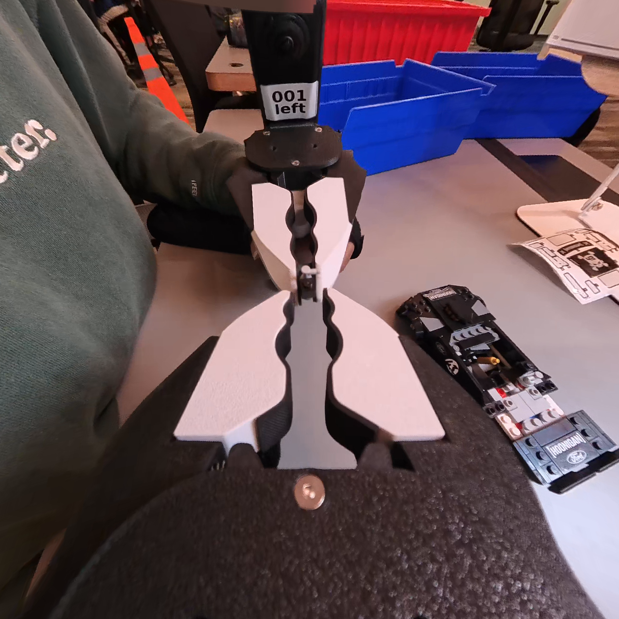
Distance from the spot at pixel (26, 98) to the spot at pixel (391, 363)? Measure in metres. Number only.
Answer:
0.257
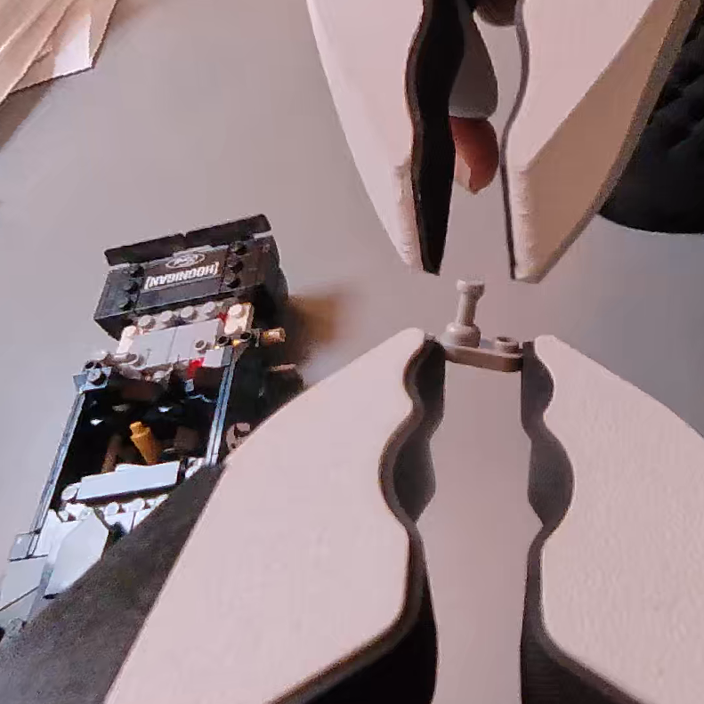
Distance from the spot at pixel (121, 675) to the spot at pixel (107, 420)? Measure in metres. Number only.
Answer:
0.185
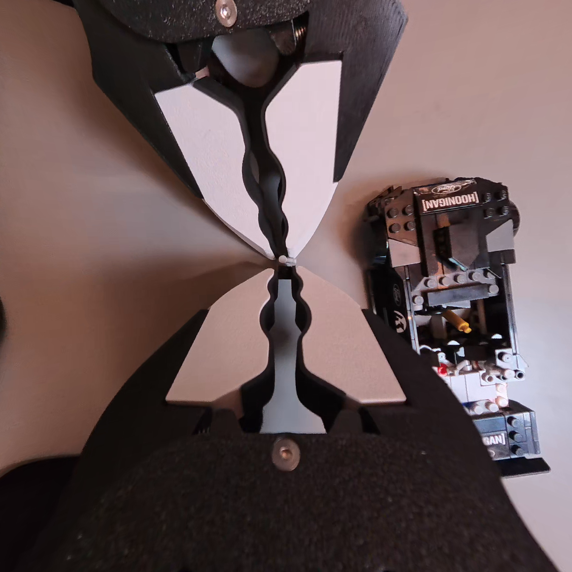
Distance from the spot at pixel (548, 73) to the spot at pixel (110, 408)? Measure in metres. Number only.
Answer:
0.275
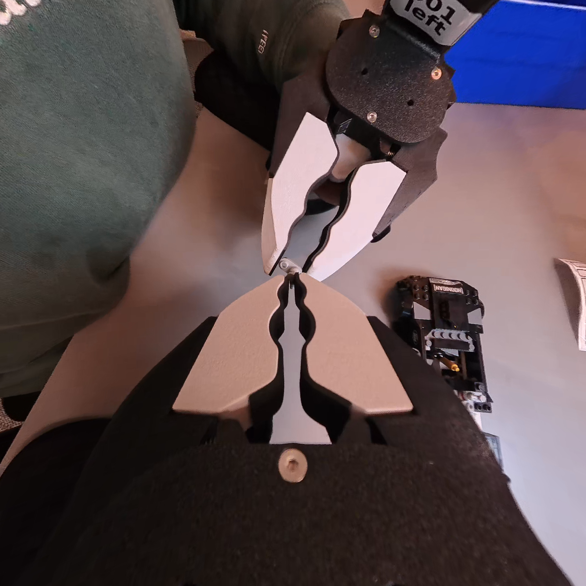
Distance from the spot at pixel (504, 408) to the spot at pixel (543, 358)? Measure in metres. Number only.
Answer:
0.071
